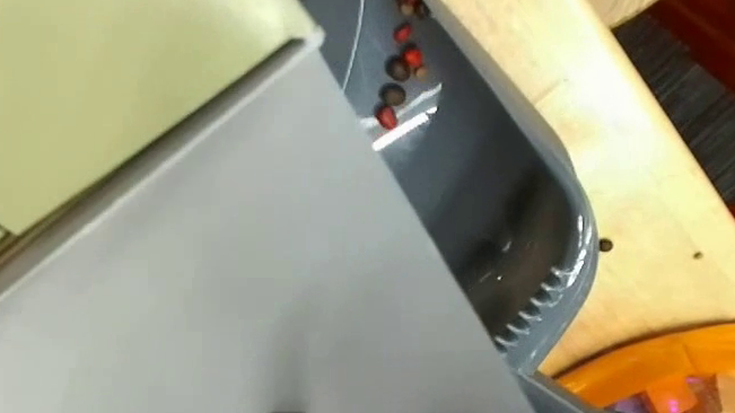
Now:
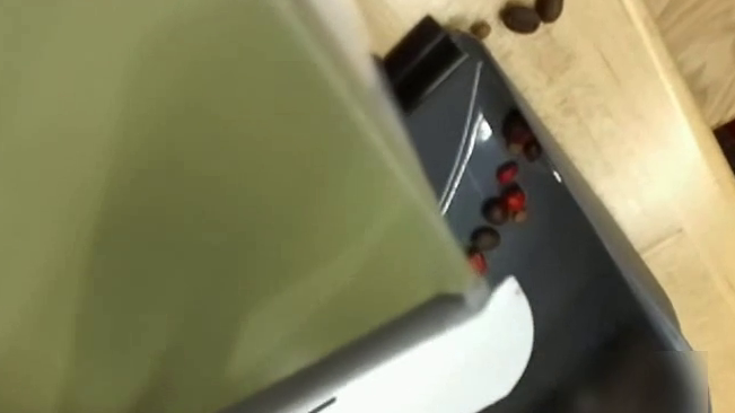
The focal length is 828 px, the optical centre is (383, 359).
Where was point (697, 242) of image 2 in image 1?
[583, 91]
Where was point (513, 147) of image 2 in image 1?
[404, 8]
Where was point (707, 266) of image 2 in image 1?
[595, 112]
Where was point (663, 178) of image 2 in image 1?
[542, 31]
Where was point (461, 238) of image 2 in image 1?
[369, 91]
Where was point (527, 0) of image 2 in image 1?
out of view
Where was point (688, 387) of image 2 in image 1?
[574, 205]
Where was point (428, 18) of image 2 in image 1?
out of view
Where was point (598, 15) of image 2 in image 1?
out of view
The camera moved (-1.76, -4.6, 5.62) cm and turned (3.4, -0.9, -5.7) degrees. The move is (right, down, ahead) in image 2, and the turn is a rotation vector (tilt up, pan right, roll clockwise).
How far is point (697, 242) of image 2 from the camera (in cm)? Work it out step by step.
In image 1: (583, 91)
Lens distortion: small
Without the rotation = (583, 91) rotated by (-3.4, 0.9, 5.7) degrees = (616, 165)
Parallax in x = 616 - 697 = -81 px
Pixels from centre = 616 - 383 = 233 px
Depth = (focal length * move right - pixels from centre * move ahead) / parallax = (828 * (-1.76) - 233 * 5.62) / (-81) = (-1457.28 - 1309.46) / (-81) = -2766.74 / (-81) = 34.2 cm
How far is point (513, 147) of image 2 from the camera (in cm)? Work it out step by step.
In image 1: (404, 8)
Lens distortion: small
Without the rotation = (404, 8) rotated by (-3.4, 0.9, 5.7) degrees = (448, 69)
Parallax in y = 69 - 147 = -78 px
Pixels from centre = 69 - 359 = -290 px
Depth = (focal length * move down - pixels from centre * move ahead) / parallax = (828 * (-4.6) - (-290) * 5.62) / (-78) = (-3808.8 - (-1629.8)) / (-78) = -2179 / (-78) = 27.9 cm
